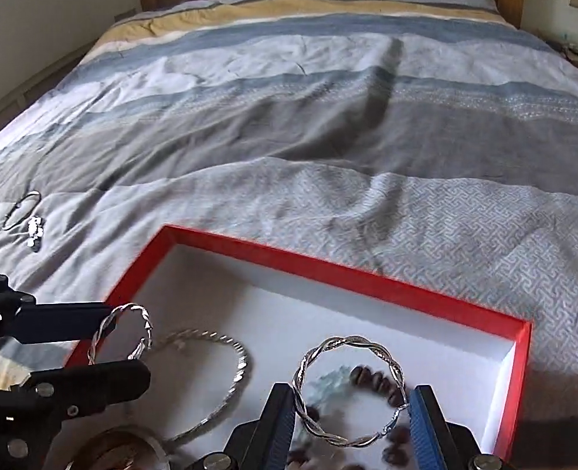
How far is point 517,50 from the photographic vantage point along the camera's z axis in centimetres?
55.8

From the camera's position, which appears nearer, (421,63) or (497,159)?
(497,159)

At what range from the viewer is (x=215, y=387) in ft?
0.560

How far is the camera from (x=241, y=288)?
0.209 metres

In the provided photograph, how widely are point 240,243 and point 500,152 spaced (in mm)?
235

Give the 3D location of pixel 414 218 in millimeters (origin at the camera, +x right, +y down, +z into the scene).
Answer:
(81, -12, 226)

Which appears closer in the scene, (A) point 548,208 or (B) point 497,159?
(A) point 548,208

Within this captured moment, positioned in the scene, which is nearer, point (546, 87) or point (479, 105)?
point (479, 105)

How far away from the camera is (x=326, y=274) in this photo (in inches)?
6.61

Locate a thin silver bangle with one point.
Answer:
(210, 383)

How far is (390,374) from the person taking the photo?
155mm

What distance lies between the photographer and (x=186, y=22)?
1208 mm

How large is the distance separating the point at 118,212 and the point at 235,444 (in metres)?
0.273

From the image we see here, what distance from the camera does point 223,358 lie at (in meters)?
0.182

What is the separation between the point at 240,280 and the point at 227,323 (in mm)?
27

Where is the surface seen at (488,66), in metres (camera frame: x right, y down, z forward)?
(0.291, -0.281, 0.464)

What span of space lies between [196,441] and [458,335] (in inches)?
5.38

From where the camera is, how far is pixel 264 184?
272 mm

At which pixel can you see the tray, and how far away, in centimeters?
[344,277], 16.3 centimeters
